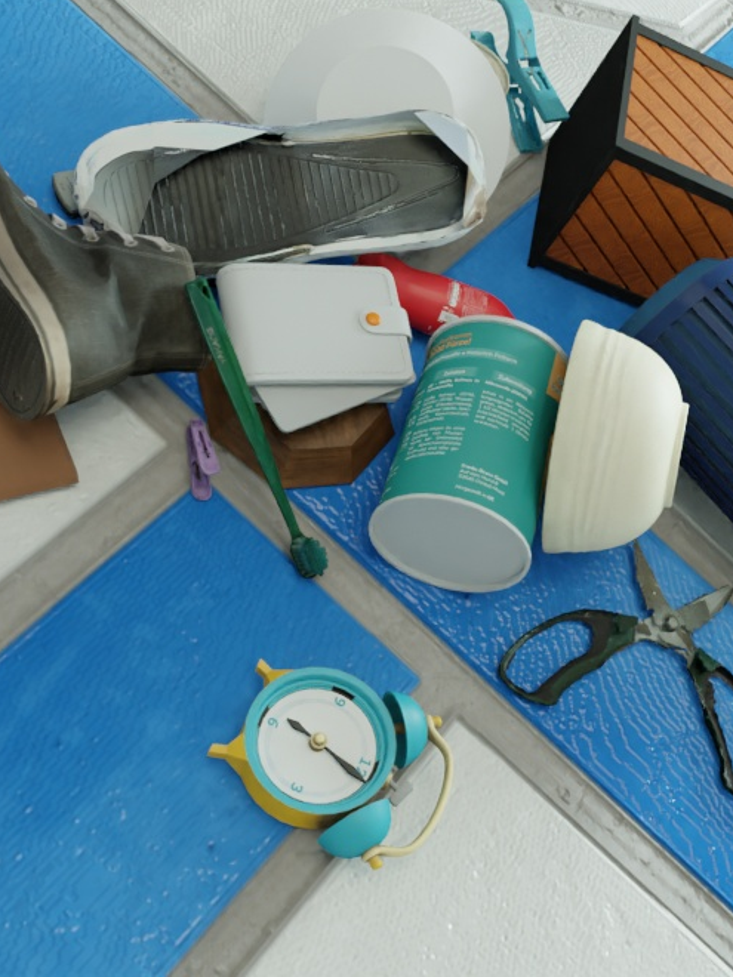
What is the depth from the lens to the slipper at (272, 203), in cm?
89.3
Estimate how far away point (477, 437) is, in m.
0.803
